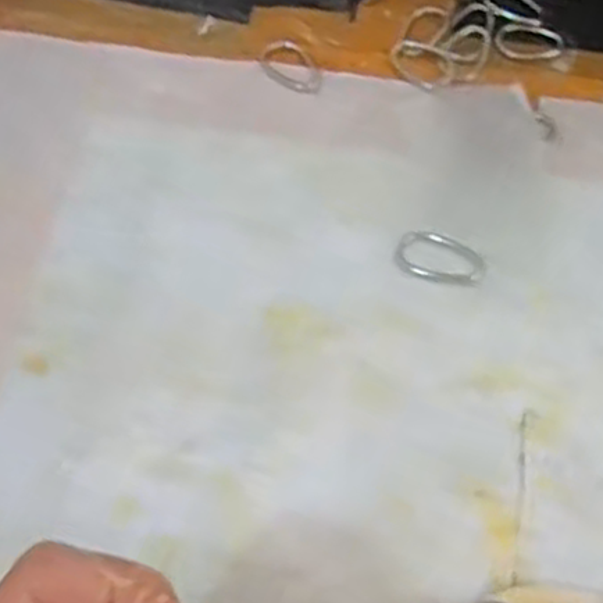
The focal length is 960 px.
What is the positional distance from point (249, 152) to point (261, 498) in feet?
0.47

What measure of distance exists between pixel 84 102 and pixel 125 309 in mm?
100

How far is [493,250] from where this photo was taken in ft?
1.19

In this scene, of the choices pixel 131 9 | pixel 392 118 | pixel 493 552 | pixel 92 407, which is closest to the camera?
pixel 493 552

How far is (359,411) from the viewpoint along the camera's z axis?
34.1cm

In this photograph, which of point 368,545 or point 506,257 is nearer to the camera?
point 368,545

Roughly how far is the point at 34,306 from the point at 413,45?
0.19 meters

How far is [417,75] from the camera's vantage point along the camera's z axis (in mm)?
413

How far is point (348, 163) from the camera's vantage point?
0.39 meters

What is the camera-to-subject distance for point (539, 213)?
368 mm

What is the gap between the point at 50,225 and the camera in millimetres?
385

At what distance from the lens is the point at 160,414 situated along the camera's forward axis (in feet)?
1.13

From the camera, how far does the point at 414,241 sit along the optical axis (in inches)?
14.47

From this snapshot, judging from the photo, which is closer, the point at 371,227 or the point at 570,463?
the point at 570,463

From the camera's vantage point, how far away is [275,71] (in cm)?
41.9

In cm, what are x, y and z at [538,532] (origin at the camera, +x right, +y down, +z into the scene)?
(7.9, 7.8, 31.3)

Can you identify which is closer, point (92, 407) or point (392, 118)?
point (92, 407)

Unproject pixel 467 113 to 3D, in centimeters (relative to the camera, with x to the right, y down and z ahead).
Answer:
(6.8, -7.7, 39.5)

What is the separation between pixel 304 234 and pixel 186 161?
0.06 metres

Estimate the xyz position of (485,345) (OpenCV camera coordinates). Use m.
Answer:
(0.067, 0.016, 0.347)

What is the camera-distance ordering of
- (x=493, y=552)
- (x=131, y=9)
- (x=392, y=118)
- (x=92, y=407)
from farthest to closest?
(x=131, y=9) > (x=392, y=118) > (x=92, y=407) > (x=493, y=552)

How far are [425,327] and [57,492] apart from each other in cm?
14.0

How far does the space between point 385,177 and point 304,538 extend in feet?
0.48
